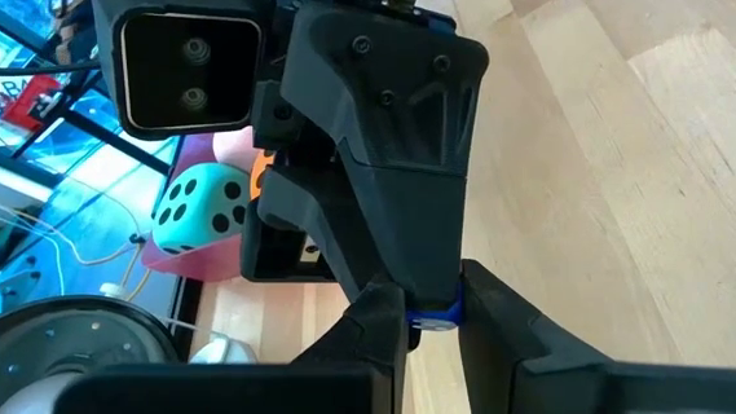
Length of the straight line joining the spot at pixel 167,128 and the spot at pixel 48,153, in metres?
Straight line: 3.948 metres.
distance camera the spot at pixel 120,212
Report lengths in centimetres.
It's about 277.9 centimetres away.
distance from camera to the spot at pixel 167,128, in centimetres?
14.5 centimetres or so.
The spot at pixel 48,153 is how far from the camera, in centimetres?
326.4 centimetres.
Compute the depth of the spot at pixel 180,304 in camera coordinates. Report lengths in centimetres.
It's roughly 40.7 centimetres from the lens.
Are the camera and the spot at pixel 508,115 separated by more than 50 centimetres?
No
